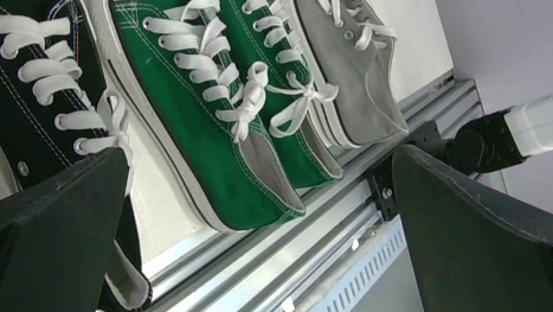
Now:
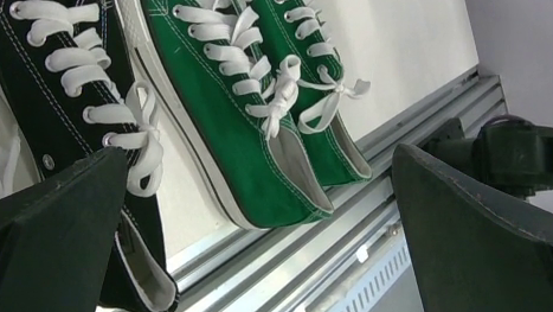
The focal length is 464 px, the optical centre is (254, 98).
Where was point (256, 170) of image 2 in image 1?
[229, 173]
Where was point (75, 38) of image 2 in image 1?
[46, 50]
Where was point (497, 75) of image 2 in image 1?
[473, 78]
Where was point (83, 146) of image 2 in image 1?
[55, 152]
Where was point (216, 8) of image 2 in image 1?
[184, 20]
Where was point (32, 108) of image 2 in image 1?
[6, 118]
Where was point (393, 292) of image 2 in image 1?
[374, 292]
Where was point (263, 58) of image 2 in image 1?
[231, 65]
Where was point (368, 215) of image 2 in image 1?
[348, 215]
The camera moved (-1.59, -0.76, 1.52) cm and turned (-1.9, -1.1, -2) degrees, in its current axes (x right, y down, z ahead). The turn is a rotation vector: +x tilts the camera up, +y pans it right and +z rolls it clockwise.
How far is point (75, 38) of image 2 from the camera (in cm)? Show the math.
Same point in image 1: (46, 50)
Lens distortion: small
With the camera's turn undone = (46, 50) rotated by (1.9, 1.1, 2) degrees = (58, 28)
Shift in x = 58 - 75 = -17 px
Pixels from centre = 58 - 254 = -196 px
Depth = (focal length * move right - pixels from centre * move ahead) / shift = (464 * (-1.59) - (-196) * 1.52) / (-17) = (-737.76 - (-297.92)) / (-17) = -439.84 / (-17) = 25.9 cm
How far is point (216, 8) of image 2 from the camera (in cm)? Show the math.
Same point in image 1: (184, 20)
Lens distortion: small
With the camera's turn undone = (184, 20) rotated by (1.9, 1.1, 2) degrees = (196, 2)
Shift in x = 196 - 216 = -20 px
Pixels from centre = 196 - 254 = -58 px
Depth = (focal length * move right - pixels from centre * move ahead) / shift = (464 * (-1.59) - (-58) * 1.52) / (-20) = (-737.76 - (-88.16)) / (-20) = -649.6 / (-20) = 32.5 cm
